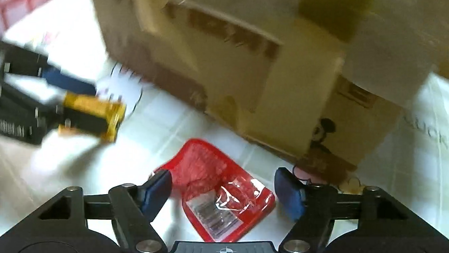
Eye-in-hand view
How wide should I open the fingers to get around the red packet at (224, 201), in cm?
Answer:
around 5.3 centimetres
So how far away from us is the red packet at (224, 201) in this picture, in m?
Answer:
around 0.170 metres
